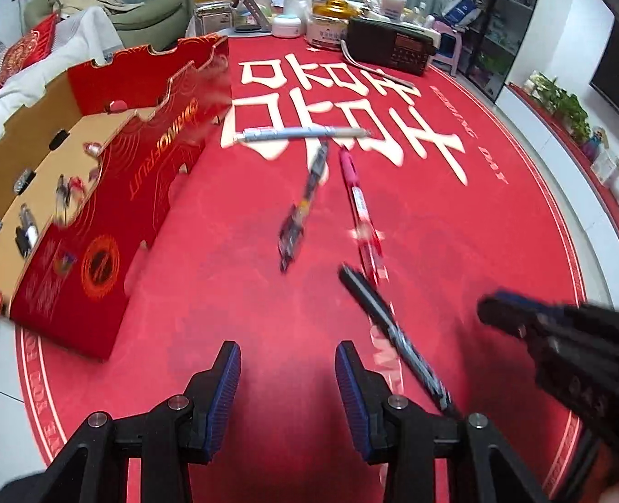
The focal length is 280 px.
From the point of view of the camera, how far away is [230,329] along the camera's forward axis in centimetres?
15.4

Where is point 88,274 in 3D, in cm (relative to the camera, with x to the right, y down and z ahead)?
(-11.2, 0.9, 10.9)

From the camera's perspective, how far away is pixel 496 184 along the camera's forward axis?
27.3 centimetres

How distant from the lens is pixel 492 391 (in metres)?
0.149

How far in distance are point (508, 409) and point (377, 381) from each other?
0.507 feet

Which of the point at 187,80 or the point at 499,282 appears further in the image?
the point at 499,282

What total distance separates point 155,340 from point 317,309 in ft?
0.335

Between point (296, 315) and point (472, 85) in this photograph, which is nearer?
point (296, 315)

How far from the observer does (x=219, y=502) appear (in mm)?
99

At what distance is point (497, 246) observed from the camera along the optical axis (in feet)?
0.722

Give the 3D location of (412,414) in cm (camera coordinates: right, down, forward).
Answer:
(3.0, 4.5, 6.5)

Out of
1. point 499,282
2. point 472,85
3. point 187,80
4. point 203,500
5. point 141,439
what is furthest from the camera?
point 472,85

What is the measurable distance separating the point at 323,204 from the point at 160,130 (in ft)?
0.429

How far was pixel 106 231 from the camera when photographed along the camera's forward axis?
4.77 inches

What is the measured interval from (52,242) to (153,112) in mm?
101

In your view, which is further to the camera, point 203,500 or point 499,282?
point 499,282

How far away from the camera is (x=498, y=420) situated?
0.137 meters

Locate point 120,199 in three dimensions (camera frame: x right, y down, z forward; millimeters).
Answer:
(-104, -32, 128)

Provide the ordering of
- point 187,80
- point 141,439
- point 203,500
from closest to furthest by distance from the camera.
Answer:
point 141,439 < point 203,500 < point 187,80

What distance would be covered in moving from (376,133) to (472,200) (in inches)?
4.83

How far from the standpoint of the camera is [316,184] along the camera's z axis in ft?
0.717

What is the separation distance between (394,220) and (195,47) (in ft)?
0.856

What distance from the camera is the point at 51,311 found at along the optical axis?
0.082 m
